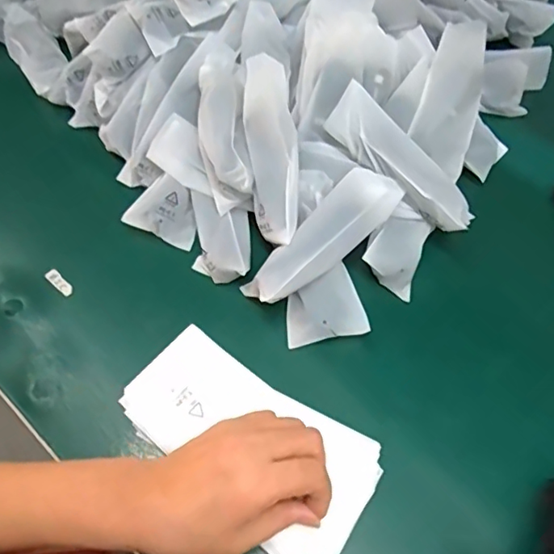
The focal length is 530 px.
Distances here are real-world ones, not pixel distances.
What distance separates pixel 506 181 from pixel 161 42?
35.3cm

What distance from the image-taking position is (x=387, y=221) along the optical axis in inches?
17.76

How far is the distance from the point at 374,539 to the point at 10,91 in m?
0.54

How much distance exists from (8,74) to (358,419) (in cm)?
50.1

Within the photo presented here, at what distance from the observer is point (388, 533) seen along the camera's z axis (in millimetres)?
356

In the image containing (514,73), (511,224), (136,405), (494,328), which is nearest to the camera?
(136,405)

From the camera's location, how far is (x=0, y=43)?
585mm

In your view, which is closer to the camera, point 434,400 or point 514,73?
point 434,400

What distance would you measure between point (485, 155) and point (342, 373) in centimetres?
25.0

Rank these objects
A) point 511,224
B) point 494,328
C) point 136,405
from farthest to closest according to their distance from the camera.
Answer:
1. point 511,224
2. point 494,328
3. point 136,405

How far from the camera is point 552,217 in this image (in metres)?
0.50

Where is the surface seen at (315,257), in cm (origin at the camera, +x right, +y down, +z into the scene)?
(3.0, -1.5, 41.3)

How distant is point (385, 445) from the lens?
1.286 feet

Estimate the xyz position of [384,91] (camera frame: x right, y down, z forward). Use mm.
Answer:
(96, -165, 473)

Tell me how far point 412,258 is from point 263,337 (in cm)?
14.0

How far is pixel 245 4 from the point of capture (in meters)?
0.49

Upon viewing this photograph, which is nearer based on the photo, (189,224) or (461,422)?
(461,422)

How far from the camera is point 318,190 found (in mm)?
457

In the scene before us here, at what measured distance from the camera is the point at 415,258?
444 millimetres

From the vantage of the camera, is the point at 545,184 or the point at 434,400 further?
the point at 545,184

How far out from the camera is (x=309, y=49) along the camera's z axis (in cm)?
46.7

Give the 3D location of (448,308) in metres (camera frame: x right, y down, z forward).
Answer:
(0.143, 0.027, 0.445)

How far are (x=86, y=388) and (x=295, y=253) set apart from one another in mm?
188
